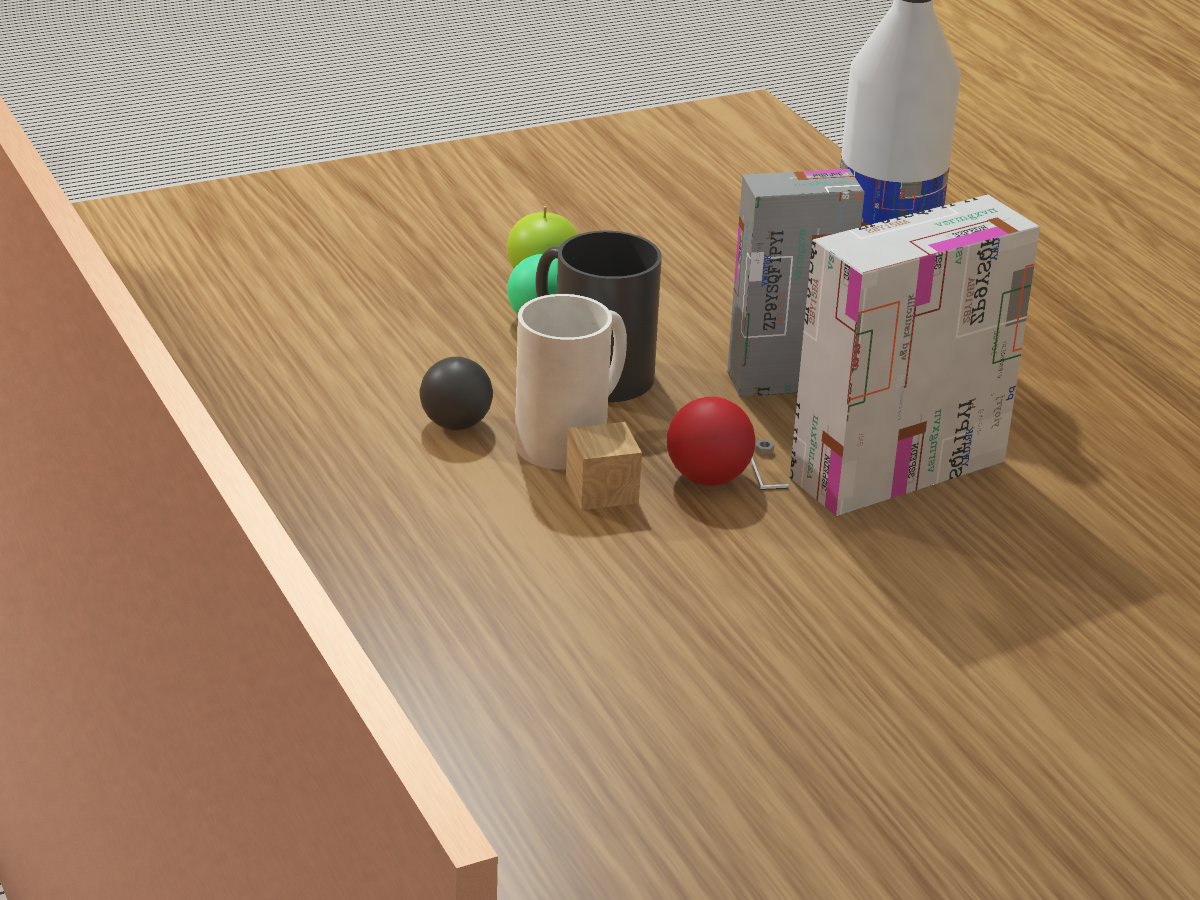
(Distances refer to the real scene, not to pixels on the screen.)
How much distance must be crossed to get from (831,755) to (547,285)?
561mm

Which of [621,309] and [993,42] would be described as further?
[993,42]

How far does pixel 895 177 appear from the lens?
1944 millimetres

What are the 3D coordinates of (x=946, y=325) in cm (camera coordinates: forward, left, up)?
(177.5, -25.3, 9.1)

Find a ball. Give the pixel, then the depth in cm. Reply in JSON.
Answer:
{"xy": [456, 393], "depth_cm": 185.8}

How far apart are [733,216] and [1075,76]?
0.359m

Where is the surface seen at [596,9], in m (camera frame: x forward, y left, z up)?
(4.510, 0.006, 0.816)

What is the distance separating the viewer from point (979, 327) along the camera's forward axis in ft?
5.891

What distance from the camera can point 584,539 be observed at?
69.82 inches

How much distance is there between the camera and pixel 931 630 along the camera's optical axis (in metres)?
1.695

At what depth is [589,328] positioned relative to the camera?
1857 mm

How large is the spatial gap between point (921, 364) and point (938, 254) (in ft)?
0.295

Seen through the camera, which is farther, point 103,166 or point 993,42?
point 103,166

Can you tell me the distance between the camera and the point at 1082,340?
2057 mm

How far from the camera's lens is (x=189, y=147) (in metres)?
3.940

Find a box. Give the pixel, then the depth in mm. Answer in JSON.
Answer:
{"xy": [781, 270], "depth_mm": 1899}

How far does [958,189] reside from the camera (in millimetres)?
2514

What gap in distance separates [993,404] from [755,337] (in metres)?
0.201

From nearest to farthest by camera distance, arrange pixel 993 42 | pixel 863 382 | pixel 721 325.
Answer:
pixel 863 382, pixel 721 325, pixel 993 42
